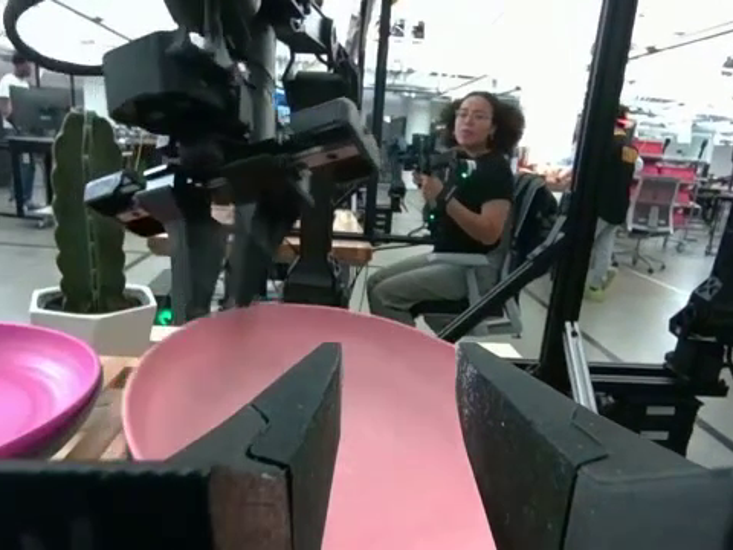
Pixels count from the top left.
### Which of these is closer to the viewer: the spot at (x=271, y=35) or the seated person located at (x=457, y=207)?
spot at (x=271, y=35)

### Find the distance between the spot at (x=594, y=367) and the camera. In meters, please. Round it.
0.82

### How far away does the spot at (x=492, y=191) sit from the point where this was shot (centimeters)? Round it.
205

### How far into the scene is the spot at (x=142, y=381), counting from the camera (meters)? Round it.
0.23

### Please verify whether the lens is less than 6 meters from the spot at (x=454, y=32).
yes

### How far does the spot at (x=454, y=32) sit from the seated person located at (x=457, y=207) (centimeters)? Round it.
326

